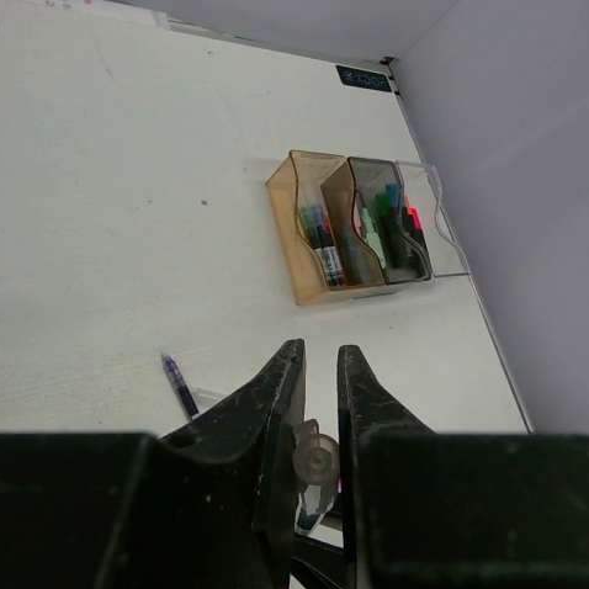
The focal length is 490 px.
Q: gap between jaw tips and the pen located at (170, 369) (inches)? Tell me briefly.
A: The straight-line distance between the gripper tips and the pen located at (170, 369) is 12.6 inches.
